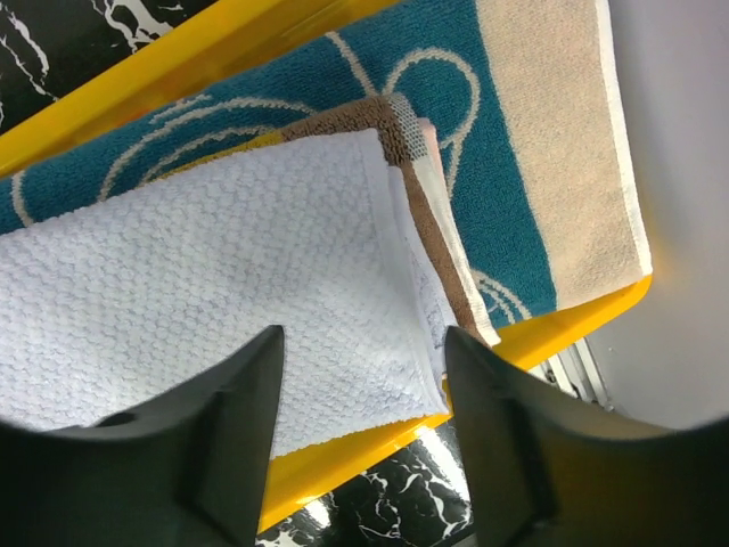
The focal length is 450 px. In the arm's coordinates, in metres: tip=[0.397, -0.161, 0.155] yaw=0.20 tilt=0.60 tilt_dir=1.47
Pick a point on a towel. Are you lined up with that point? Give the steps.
Towel: pixel (130, 291)
Spot straight below the gripper: (353, 313)
Offset right in the image ≈ -0.077 m
Offset up in the image ≈ 0.015 m
Image right, in the arm's axes = (cos(yaw), sin(yaw)) = (cos(0.20), sin(0.20)) = (0.980, 0.199)
Image up, in the arm's axes = (-sin(yaw), cos(yaw)) = (-0.199, 0.980)
Move = offset right * image right + offset up * image up = -0.077 * (0.980, 0.199) + 0.015 * (-0.199, 0.980) = (-0.078, -0.001) m
Target = tip + move = (0.397, -0.161) + (-0.078, -0.001) = (0.319, -0.162) m
Distance to move = sqrt((-0.078)^2 + (-0.001)^2) = 0.078 m
Lined up (within 0.02 m)? 0.078 >= 0.02, so no
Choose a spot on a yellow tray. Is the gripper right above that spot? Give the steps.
Yellow tray: pixel (236, 34)
Spot straight below the gripper: (353, 313)
Offset right in the image ≈ -0.038 m
Offset up in the image ≈ 0.106 m
Image right, in the arm's axes = (cos(yaw), sin(yaw)) = (cos(0.20), sin(0.20)) = (0.980, 0.199)
Image up, in the arm's axes = (-sin(yaw), cos(yaw)) = (-0.199, 0.980)
Move = offset right * image right + offset up * image up = -0.038 * (0.980, 0.199) + 0.106 * (-0.199, 0.980) = (-0.058, 0.096) m
Target = tip + move = (0.397, -0.161) + (-0.058, 0.096) = (0.339, -0.065) m
Distance to move = sqrt((-0.058)^2 + 0.096^2) = 0.112 m
Lined up (within 0.02 m)? 0.112 >= 0.02, so no
